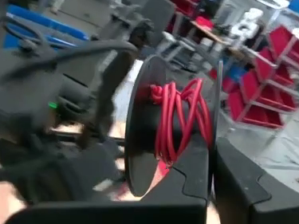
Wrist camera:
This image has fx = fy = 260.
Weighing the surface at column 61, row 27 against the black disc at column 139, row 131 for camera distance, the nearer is the black disc at column 139, row 131.
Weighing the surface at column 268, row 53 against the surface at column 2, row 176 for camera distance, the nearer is the surface at column 2, row 176.
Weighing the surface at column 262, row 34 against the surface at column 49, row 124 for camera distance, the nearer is the surface at column 49, row 124.
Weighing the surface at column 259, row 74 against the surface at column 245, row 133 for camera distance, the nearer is the surface at column 259, row 74.
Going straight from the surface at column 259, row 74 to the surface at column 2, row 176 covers 329 cm.
